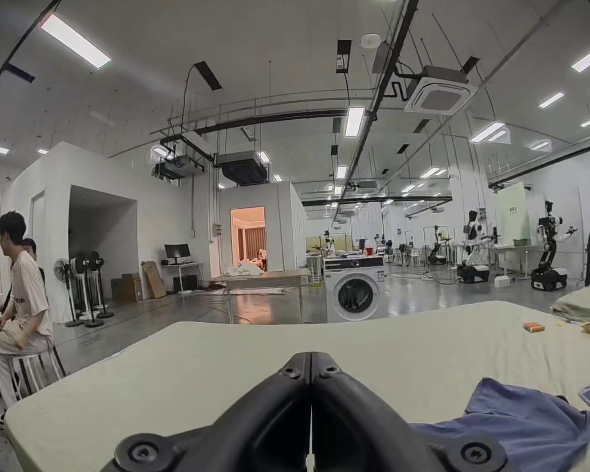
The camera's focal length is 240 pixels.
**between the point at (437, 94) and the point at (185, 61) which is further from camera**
The point at (185, 61)

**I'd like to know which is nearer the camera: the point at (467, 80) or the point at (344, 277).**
The point at (344, 277)

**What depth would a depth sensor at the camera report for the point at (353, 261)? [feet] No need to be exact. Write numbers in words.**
Seven feet

